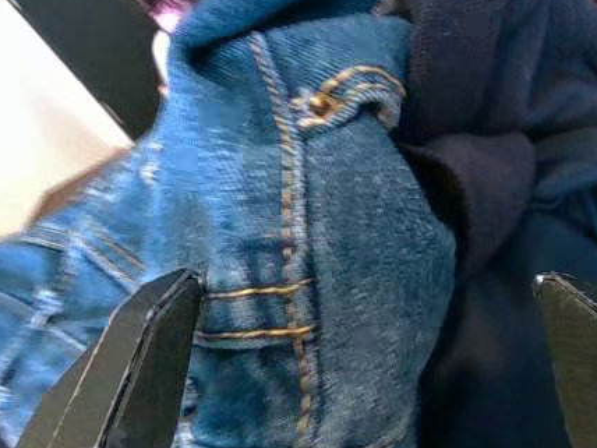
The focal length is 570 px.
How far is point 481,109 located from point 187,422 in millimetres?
101

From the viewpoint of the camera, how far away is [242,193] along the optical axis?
11.5 cm

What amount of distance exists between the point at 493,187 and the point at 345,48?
4.6cm

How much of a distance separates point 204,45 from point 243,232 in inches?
1.95

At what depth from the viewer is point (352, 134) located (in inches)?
4.68

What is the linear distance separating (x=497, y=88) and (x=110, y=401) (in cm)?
11.5

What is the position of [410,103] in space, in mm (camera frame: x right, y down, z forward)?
(27, -29, 135)

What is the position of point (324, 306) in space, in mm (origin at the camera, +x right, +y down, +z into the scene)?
(5, 16, 109)

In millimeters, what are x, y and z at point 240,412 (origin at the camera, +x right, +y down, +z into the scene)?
(-11, 37, 112)

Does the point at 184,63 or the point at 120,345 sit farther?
the point at 184,63

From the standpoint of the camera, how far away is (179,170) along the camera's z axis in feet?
0.417

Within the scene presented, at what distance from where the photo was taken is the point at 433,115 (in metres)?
0.137

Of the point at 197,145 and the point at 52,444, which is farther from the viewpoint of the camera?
the point at 197,145

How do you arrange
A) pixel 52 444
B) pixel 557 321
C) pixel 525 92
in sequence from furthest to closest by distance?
pixel 525 92, pixel 557 321, pixel 52 444

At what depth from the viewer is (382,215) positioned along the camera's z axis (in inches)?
4.41

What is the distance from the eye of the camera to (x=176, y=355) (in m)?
0.095

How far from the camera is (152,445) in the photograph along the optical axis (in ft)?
0.275

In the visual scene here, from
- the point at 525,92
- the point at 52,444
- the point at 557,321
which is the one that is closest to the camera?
the point at 52,444

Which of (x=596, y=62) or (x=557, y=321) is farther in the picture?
(x=596, y=62)

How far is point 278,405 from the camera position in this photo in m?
0.110

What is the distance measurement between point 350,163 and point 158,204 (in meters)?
0.048

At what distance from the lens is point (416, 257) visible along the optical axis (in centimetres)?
11.3
